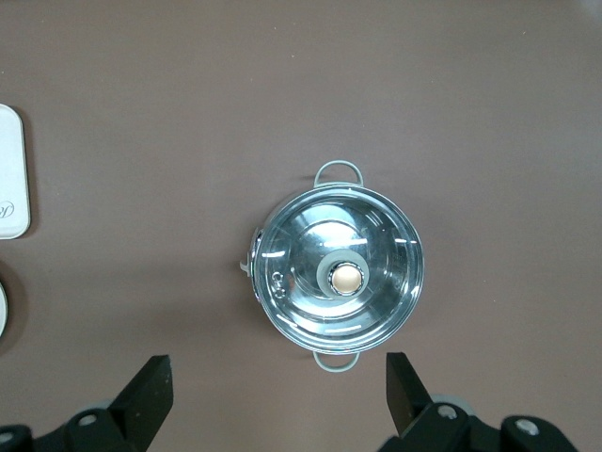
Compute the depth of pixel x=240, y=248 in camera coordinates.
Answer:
~24.9 in
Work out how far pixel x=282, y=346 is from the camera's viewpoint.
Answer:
~25.5 in
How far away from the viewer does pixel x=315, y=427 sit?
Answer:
~26.0 in
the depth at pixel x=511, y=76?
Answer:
~25.3 in
